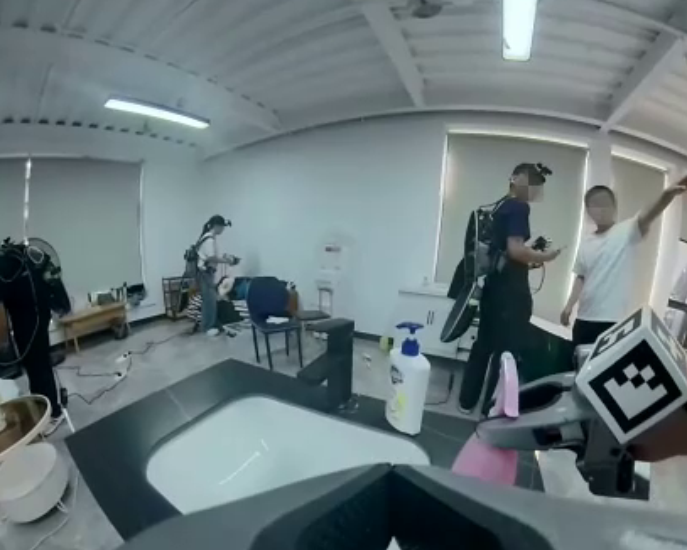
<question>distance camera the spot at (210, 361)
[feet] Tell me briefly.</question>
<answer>About 7.9ft from the camera.</answer>
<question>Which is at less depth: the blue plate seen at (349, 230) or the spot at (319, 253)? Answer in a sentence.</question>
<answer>I can't spot any blue plate.</answer>
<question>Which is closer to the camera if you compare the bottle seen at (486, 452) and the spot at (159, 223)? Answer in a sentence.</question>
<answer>The bottle seen at (486, 452) is nearer the lens.</answer>
